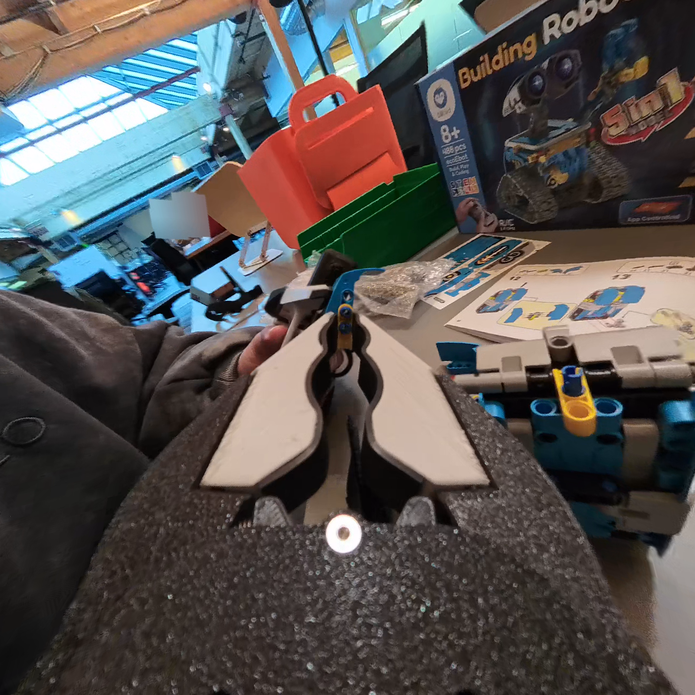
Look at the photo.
### How far from the camera would you say the spot at pixel (484,318) is?
approx. 11.9 inches

### Distance of the spot at pixel (295,652) from the lens?
approx. 1.5 inches

### How far is it from the spot at pixel (484,318) over to the spot at pixel (68,594)?
approx. 16.6 inches

